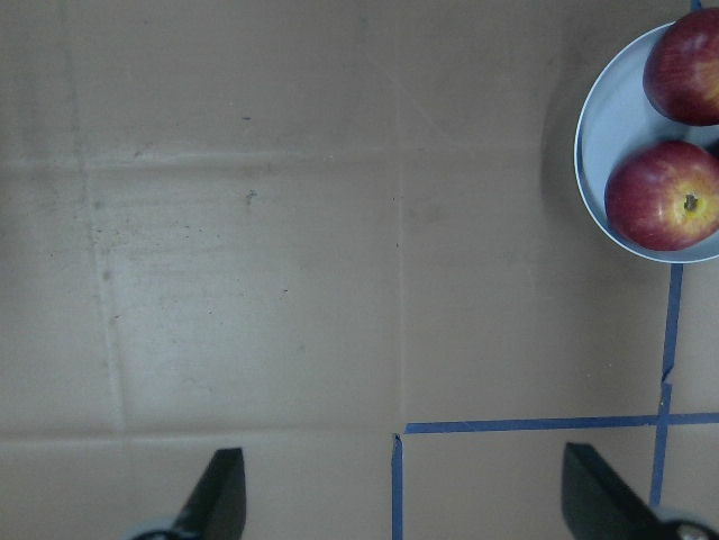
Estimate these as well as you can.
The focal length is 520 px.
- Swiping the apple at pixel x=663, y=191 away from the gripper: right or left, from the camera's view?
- Right
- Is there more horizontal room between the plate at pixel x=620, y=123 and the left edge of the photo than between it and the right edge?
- Yes
